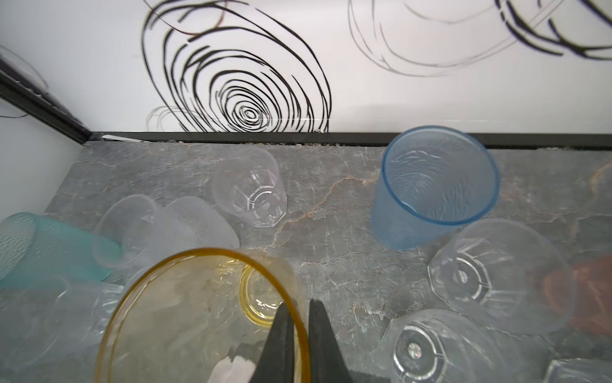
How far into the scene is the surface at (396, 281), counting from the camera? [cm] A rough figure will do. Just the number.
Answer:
27
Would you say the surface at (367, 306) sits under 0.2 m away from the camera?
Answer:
No
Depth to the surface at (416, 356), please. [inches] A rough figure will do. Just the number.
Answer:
9
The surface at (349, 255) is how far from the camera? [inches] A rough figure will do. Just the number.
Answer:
11
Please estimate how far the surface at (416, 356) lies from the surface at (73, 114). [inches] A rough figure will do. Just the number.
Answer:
30
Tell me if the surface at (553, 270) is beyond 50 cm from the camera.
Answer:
No
